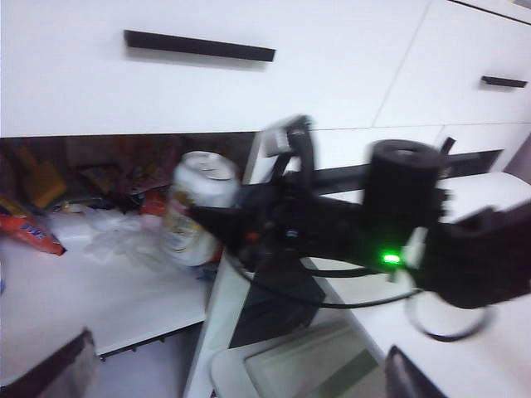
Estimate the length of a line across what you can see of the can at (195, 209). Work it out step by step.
Actual size ≈ 13.2 cm
Opposite edges: (177, 264), (214, 153)
Size in pixels = √((214 - 177)² + (264 - 153)²) = 117 px
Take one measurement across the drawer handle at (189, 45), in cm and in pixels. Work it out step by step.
Actual size ≈ 15.1 cm
Opposite edges: (124, 37), (273, 56)
Size in pixels = √((273 - 124)² + (56 - 37)²) = 150 px
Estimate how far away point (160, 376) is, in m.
1.039
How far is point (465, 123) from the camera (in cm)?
73.4
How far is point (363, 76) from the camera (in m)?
0.518
